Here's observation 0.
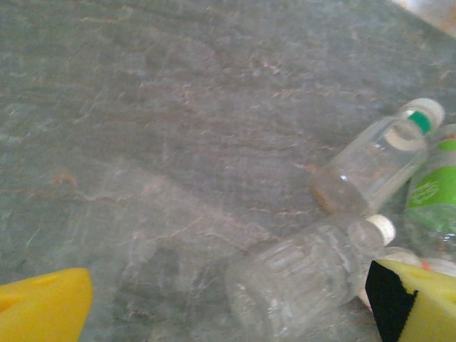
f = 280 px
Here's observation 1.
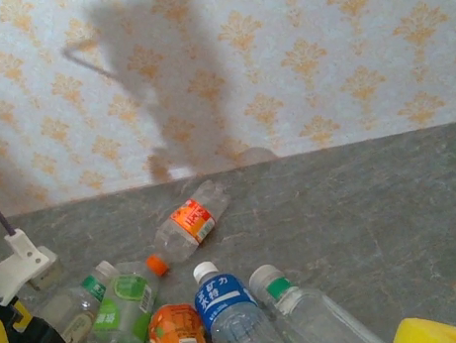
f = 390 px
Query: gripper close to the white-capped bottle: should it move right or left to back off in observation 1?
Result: Right
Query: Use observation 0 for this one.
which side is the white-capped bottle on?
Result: Right
